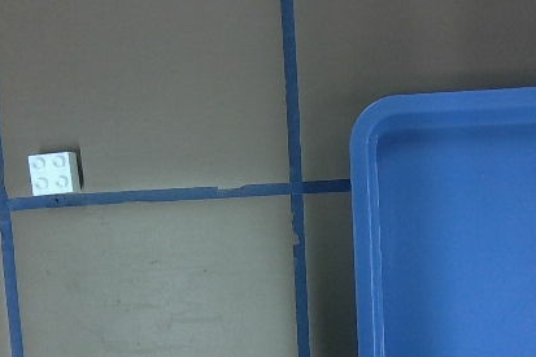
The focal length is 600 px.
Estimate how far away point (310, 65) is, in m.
0.480
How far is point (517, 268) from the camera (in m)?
0.493
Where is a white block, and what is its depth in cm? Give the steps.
Position in the image: (53, 170)
Opposite edges: (30, 176), (76, 171)
Span in pixels = √((76 - 30)² + (176 - 171)²) = 46 px
Physical span ≈ 3.6 cm
Depth = focal length · physical span / span in pixels = 600 · 3.6 / 46 = 47.0 cm
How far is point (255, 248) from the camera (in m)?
0.497
